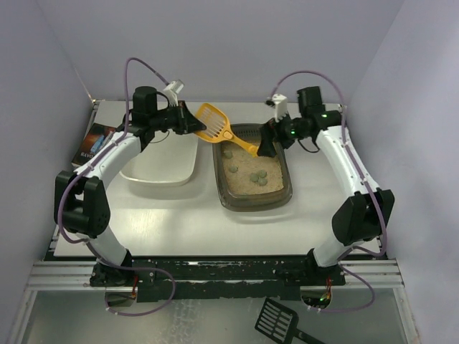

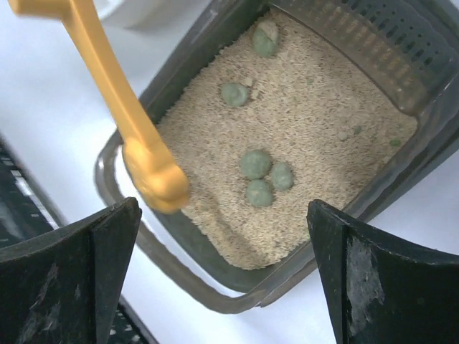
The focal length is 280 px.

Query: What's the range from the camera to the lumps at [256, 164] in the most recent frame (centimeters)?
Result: Roughly 33.0 cm.
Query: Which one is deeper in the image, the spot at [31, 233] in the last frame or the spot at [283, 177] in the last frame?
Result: The spot at [31, 233] in the last frame.
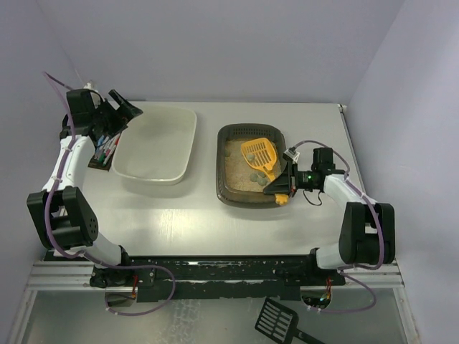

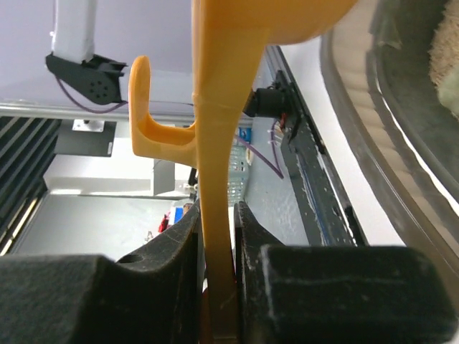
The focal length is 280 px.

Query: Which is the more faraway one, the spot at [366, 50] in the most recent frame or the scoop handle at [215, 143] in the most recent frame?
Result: The spot at [366, 50] in the most recent frame.
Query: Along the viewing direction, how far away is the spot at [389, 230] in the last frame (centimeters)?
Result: Roughly 28.3 cm.
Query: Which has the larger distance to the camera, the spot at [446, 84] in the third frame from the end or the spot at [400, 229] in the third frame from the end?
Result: The spot at [400, 229] in the third frame from the end.
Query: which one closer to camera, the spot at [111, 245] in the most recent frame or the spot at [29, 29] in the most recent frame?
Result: The spot at [29, 29] in the most recent frame.
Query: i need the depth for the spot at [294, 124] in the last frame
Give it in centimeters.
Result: Roughly 54.6 cm.
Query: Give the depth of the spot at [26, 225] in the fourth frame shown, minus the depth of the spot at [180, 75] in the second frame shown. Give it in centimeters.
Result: 283.3 cm.
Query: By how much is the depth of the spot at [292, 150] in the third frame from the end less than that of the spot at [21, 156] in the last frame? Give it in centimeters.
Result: 277.8 cm.
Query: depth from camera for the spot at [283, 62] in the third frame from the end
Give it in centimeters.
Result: Roughly 32.8 cm.
